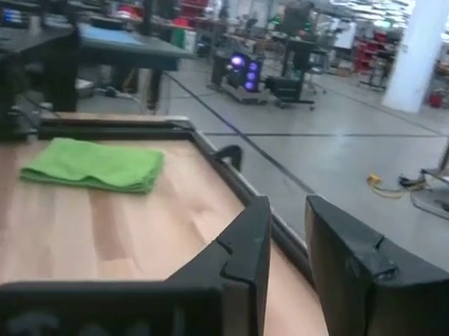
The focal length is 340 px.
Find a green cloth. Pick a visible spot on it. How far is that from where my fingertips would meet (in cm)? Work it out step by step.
Where the fingertips would meet: at (287, 207), depth ≈ 10.9 cm
Green cloth: at (120, 169), depth ≈ 57.3 cm
Forward = object depth - fingertip depth = 57.3 - 10.9 = 46.4 cm
Right of the fingertips ≈ -23.4 cm
Down from the fingertips ≈ 1.5 cm
Straight-line distance = sqrt(forward^2 + right^2 + down^2) = sqrt(46.4^2 + (-23.4)^2 + 1.5^2) = 52.0 cm
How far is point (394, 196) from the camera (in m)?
2.825
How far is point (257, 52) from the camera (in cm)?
501.7
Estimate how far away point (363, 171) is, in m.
3.230
